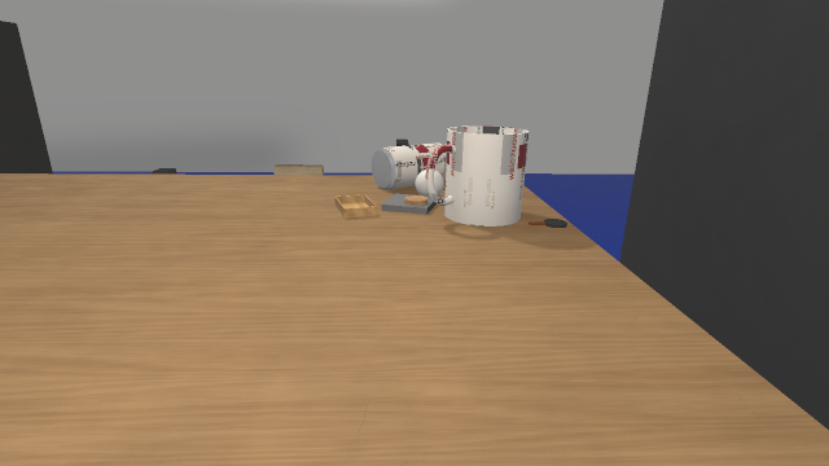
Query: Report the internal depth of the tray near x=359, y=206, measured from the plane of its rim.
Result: approx. 10mm
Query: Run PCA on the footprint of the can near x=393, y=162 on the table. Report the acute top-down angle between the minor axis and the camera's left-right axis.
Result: approx. 52°
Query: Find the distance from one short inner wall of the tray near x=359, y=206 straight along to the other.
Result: approx. 65mm
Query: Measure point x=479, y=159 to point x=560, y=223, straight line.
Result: approx. 128mm
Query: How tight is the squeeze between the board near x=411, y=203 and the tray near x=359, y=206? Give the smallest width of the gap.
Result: approx. 11mm
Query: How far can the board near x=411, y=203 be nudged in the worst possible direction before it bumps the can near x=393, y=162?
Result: approx. 38mm
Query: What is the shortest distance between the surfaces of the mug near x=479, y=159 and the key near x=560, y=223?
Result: approx. 15mm
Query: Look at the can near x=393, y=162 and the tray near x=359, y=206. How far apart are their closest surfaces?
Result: approx. 67mm
